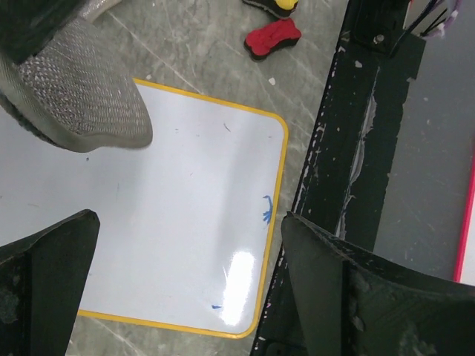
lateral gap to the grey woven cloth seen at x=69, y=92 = left 2 inches
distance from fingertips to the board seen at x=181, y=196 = 9 inches
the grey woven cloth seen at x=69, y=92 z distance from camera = 5 inches
